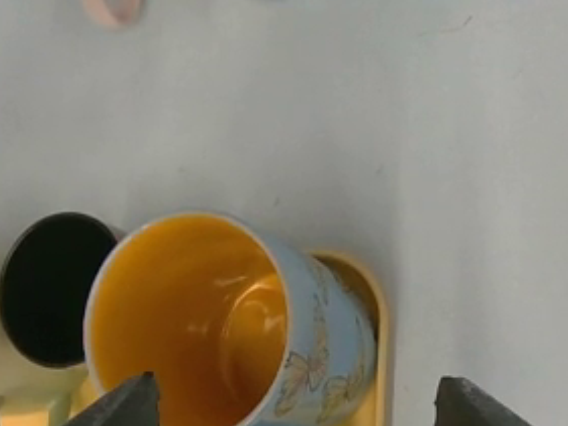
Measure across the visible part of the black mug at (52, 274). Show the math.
Actual span ≈ 6.6 cm
Opposite edges: (30, 358), (70, 212)
Span in the image = sqrt((70 - 30)^2 + (358 - 212)^2) = 151 px
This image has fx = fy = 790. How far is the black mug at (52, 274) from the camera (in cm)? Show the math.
Depth = focal length * actual span / span in the image = 790 * 6.6 / 151 = 34.5 cm
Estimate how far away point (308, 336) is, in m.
0.28
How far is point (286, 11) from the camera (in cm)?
41.9
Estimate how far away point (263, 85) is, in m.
0.42
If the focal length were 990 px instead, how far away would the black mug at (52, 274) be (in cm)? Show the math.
Depth = focal length * actual span / span in the image = 990 * 6.6 / 151 = 43.3 cm
